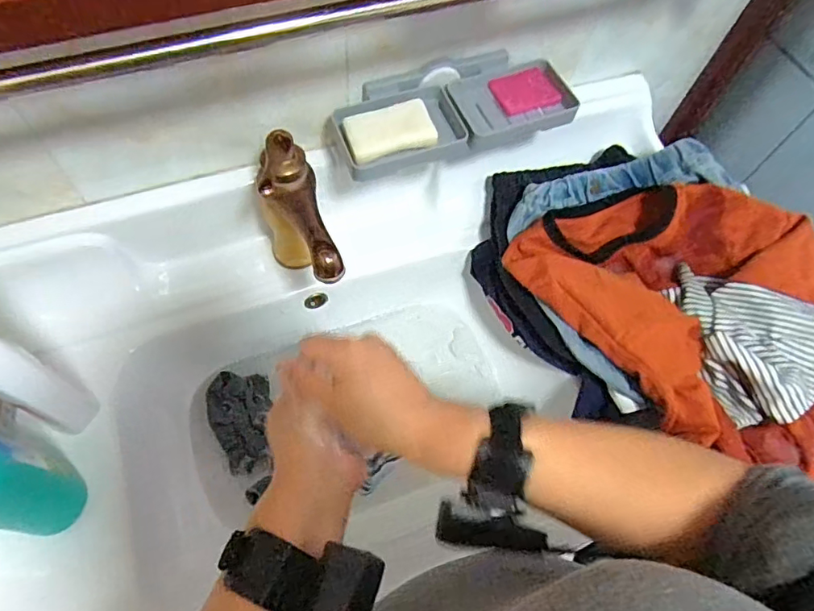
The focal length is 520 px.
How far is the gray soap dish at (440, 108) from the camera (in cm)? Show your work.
Endpoints: (336, 144), (568, 87)
Real size ≈ 26.0 cm
Size in pixels = sqrt((568 - 336)^2 + (144 - 87)^2) = 239 px
Distance from the camera = focal length * real size / size in pixels = 520 * 26.0 / 239 = 56.6 cm
